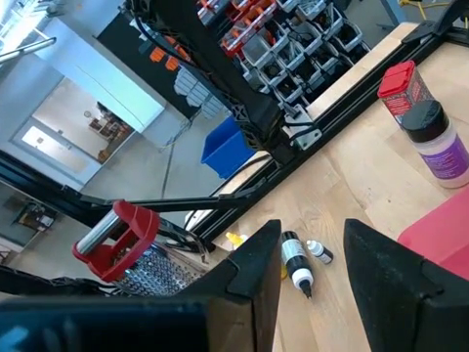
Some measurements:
Am I to the right of the small bottle at x=426, y=123, meaning I should slide left?
no
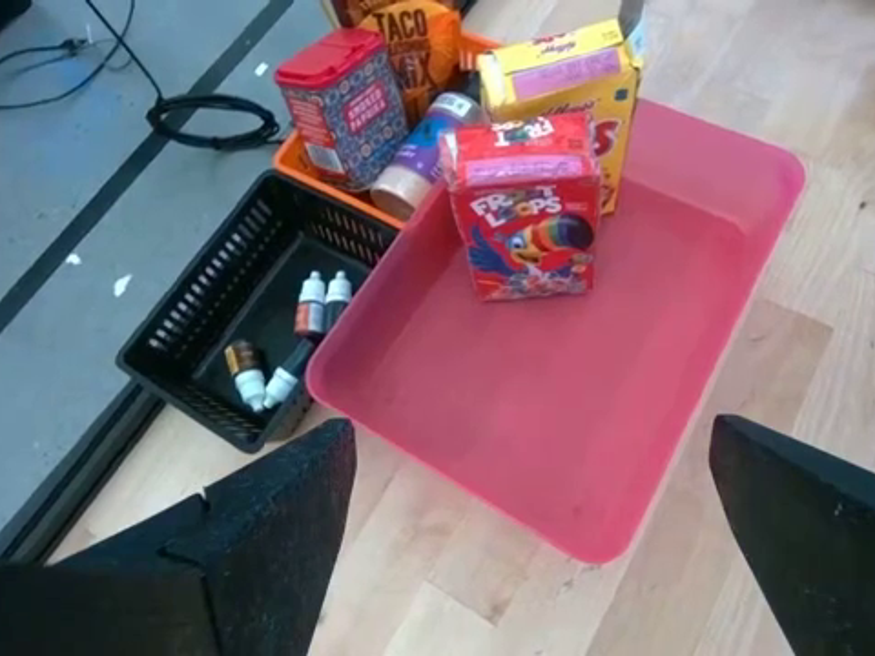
Am I to the right of the red container at x=336, y=79, meaning I should slide left?
yes
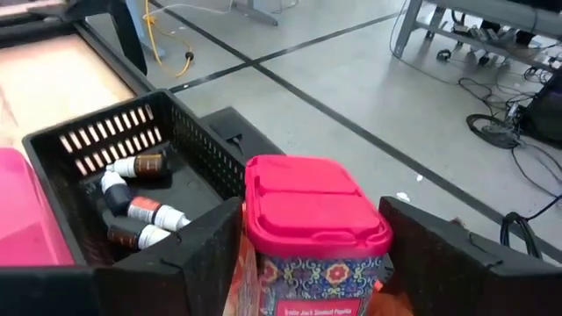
Am I to the right of the black basket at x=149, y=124, meaning I should slide left?
yes
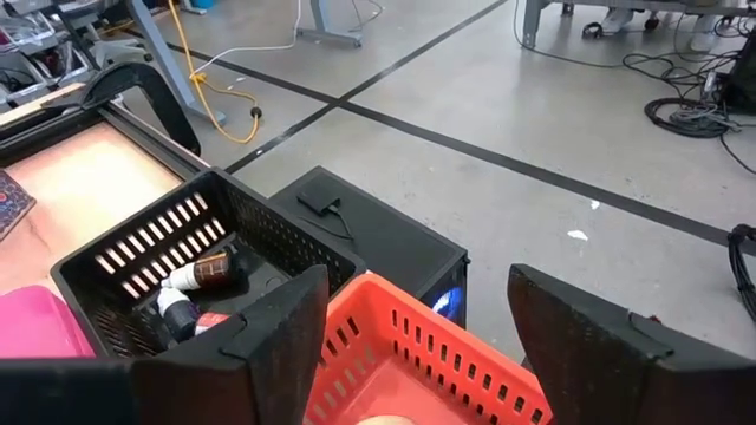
Am I to the right of the black basket at x=210, y=216, meaning I should slide left?
yes
